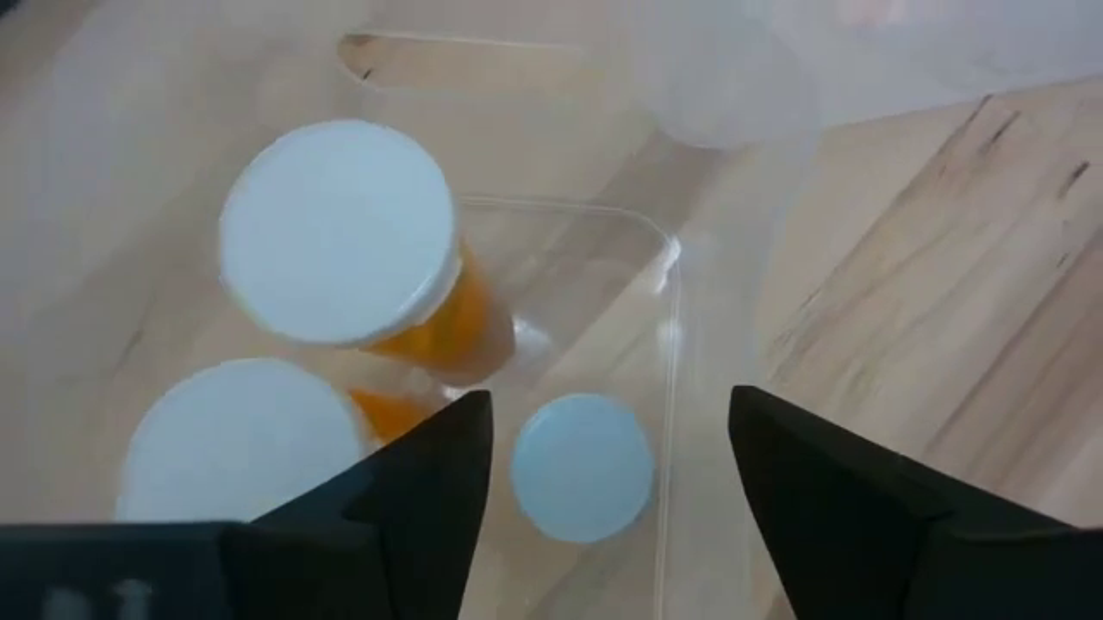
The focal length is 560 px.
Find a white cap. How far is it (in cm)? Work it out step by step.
Position in the image: (338, 214)
Edge pixels: (221, 233), (455, 233)
Span in the image = 455 - 221 = 234 px
Actual span ≈ 4.5 cm
Depth = focal length * actual span / span in the image = 560 * 4.5 / 234 = 10.8 cm
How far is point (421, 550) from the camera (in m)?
0.069
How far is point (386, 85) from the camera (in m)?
0.189
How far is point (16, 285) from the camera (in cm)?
17.7
